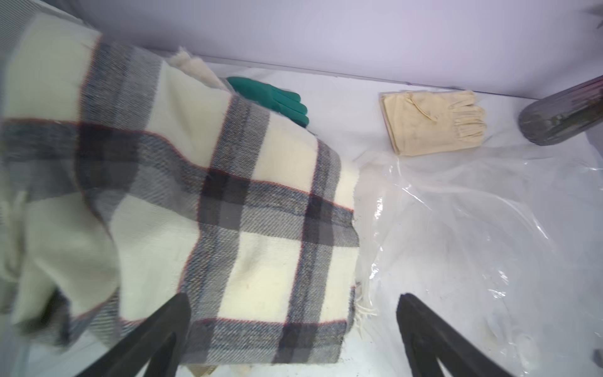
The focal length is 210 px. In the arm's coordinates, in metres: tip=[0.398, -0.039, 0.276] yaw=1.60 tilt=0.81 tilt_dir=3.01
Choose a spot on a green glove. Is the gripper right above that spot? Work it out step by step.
Green glove: pixel (274, 98)
Going straight down, the gripper lands at: (276, 280)
Offset right in the picture ≈ -0.008 m
Offset up in the picture ≈ 0.296 m
Picture right, in the arm's axes = (cos(yaw), sin(yaw)) = (cos(1.60), sin(1.60)) = (-0.029, 1.000)
Picture up, in the arm's axes = (-sin(yaw), cos(yaw)) = (-1.000, -0.029)
Move = offset right * picture right + offset up * picture up = -0.008 * (-0.029, 1.000) + 0.296 * (-1.000, -0.029) = (-0.296, -0.017) m
Target = tip + move = (0.398, -0.039) + (-0.296, -0.017) = (0.102, -0.056) m
Length of the move = sqrt((-0.296)^2 + (-0.017)^2) = 0.296 m
Lined up (within 0.02 m)? 0.296 >= 0.02, so no
